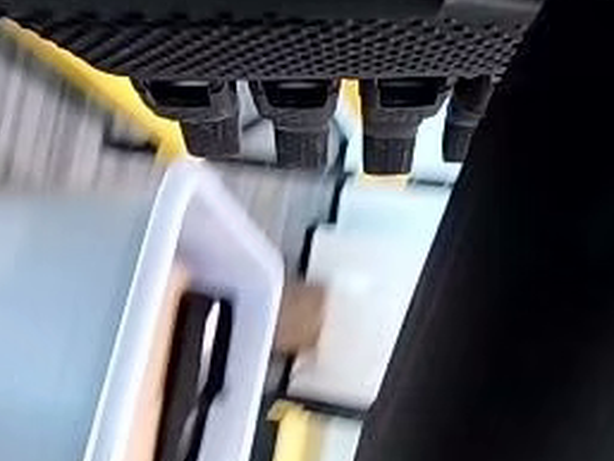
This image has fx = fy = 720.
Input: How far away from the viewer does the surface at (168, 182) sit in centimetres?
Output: 63.4
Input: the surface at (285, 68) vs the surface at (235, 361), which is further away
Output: surface at (235, 361)
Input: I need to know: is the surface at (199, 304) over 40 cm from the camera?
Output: Yes.
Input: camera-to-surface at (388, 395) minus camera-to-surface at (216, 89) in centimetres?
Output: -5.5
